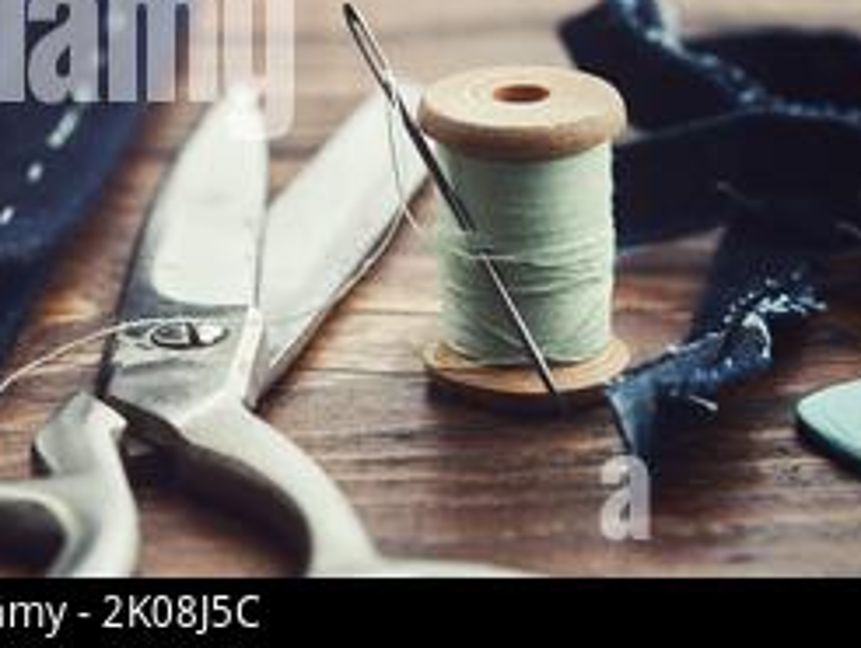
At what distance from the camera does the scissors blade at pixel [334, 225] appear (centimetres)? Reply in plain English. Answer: By my estimate, the scissors blade at pixel [334, 225] is 45 cm from the camera.
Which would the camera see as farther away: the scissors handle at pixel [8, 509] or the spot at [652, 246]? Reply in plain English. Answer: Between the spot at [652, 246] and the scissors handle at pixel [8, 509], the one that lies farther from the camera is the spot at [652, 246].
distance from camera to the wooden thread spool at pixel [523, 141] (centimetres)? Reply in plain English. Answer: The wooden thread spool at pixel [523, 141] lies at roughly 41 cm from the camera.
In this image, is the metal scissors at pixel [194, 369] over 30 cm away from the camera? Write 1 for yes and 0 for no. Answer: 1
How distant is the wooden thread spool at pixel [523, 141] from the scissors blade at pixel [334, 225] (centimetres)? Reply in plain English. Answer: Measured point to point, the scissors blade at pixel [334, 225] and the wooden thread spool at pixel [523, 141] are 5 cm apart.
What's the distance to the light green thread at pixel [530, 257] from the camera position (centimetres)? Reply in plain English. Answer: The light green thread at pixel [530, 257] has a depth from the camera of 41 cm.
